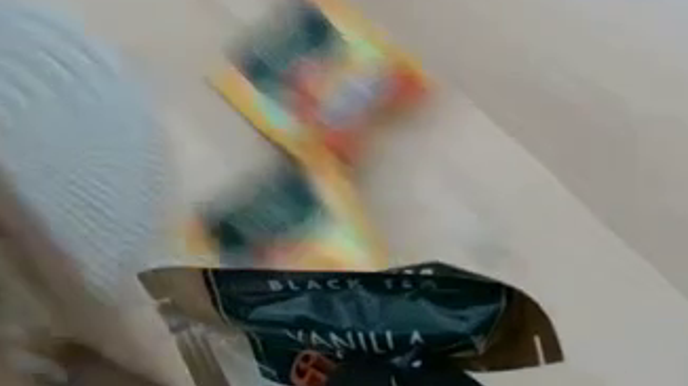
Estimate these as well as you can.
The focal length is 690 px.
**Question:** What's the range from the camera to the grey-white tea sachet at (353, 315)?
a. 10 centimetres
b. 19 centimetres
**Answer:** a

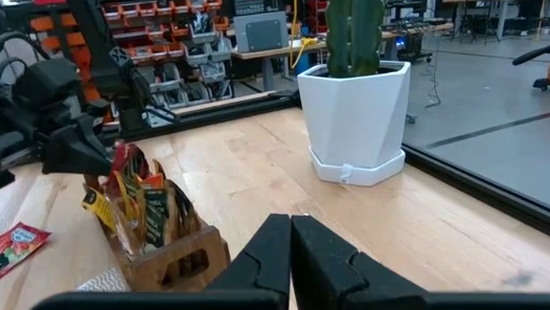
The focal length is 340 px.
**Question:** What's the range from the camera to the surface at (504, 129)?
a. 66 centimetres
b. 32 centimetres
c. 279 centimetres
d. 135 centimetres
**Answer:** c

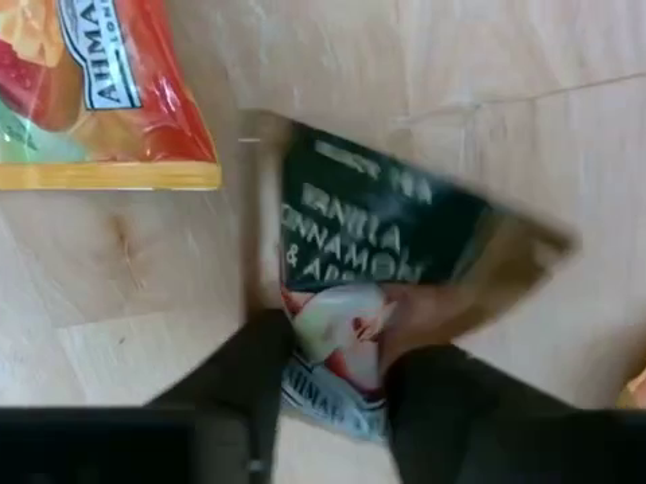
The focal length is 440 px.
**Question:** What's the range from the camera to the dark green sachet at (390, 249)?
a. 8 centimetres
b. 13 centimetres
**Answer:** a

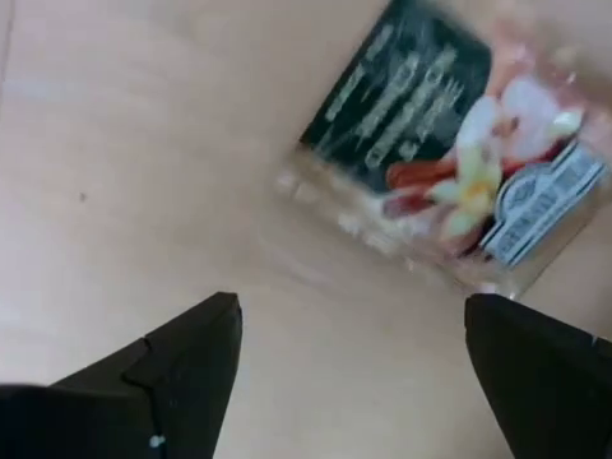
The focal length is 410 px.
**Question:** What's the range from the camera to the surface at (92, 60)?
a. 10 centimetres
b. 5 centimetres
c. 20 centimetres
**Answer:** a

